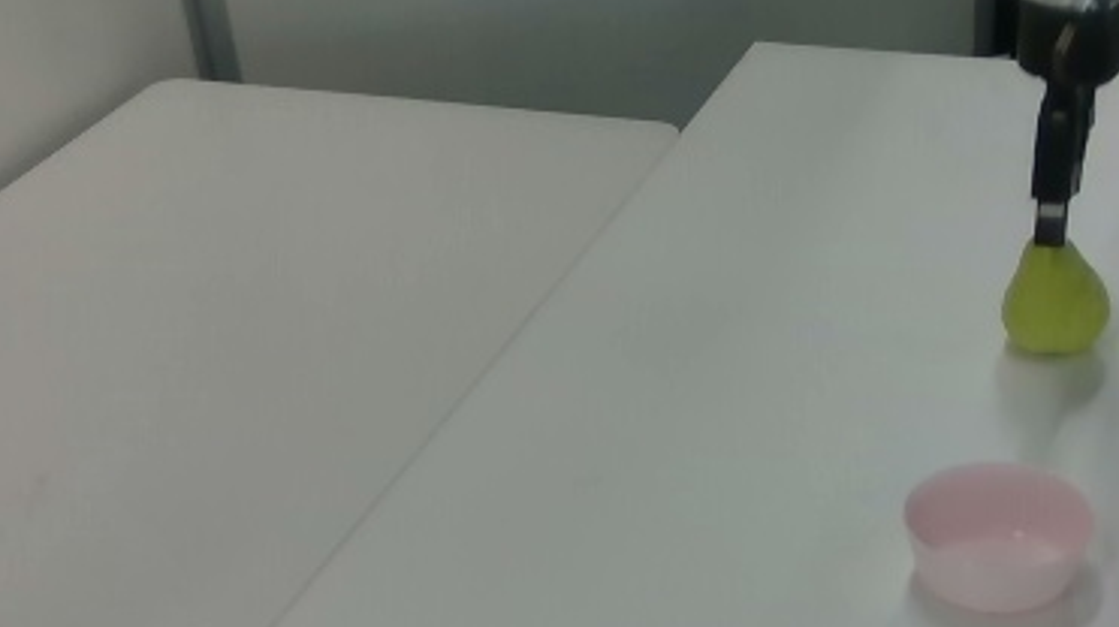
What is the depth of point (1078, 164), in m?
1.266
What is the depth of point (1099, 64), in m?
1.235
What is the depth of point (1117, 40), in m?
1.232
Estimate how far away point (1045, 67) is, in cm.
124.3
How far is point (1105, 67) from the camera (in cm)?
123.8
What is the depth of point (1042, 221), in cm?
128.3
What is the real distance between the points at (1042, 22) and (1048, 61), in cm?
2.6
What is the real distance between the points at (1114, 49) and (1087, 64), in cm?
2.1
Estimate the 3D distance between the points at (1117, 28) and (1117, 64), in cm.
2.6
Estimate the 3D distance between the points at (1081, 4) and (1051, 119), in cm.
7.5
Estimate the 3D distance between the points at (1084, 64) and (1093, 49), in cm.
1.1
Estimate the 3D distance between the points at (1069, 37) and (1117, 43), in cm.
3.6
